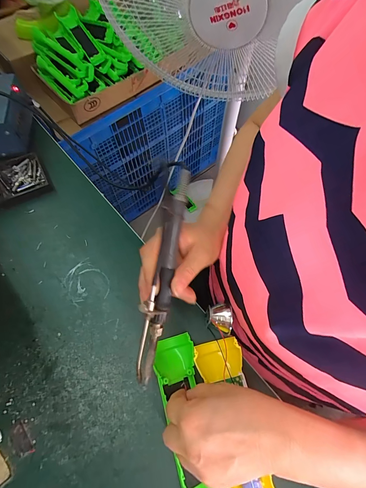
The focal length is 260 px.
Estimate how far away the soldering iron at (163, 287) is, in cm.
23.6
